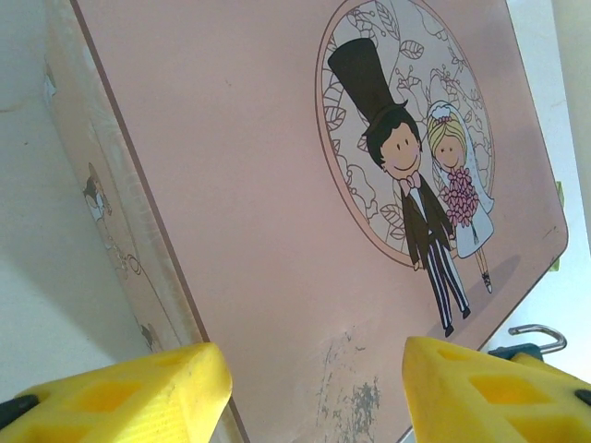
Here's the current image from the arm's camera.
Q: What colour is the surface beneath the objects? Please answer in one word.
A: White
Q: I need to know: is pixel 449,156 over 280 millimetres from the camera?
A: no
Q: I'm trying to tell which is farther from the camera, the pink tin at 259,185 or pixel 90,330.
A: pixel 90,330
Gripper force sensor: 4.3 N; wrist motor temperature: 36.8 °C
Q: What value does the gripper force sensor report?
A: The gripper force sensor reports 4.3 N.
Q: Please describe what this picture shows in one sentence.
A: A pink box decorated with a cartoon bride and groom lies on a pale surface, with two yellow gripper fingers in the foreground and a metal hook at the right.
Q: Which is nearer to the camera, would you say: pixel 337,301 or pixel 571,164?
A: pixel 337,301
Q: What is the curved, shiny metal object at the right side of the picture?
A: It is a metal hook.
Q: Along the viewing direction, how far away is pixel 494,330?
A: 164 millimetres
